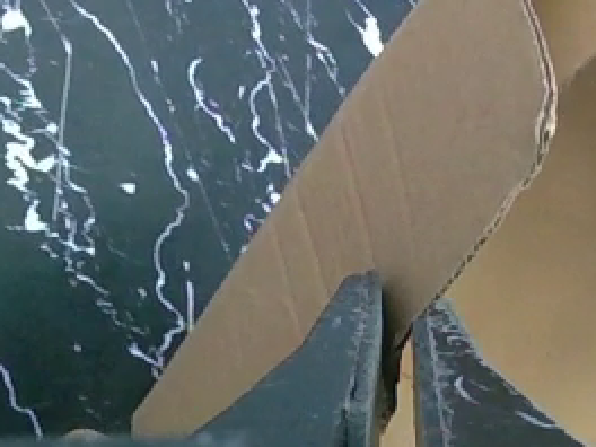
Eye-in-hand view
**Question:** Which one is closer to the lens, the spot at (335, 50) or the spot at (109, 39), in this image?
**Answer:** spot at (109, 39)

**Question:** Depth of the spot at (310, 10) from the viewer (cm)?
**Answer:** 41.7

**Question:** How distant is the spot at (109, 39) from the spot at (276, 84) (cm)?
**Answer:** 7.2

**Question:** What distance separates the spot at (276, 84) from the camera (cm)?
**Answer:** 38.0

**Question:** Is the spot at (64, 57) farther from the camera than the spot at (373, 299)?
**Answer:** Yes

**Question:** Could you estimate how far the spot at (48, 177) is from the camera (cm)?
**Answer:** 30.0

**Question:** Work out how far the spot at (48, 177) is from the spot at (310, 10). (in cm)
**Answer:** 16.9

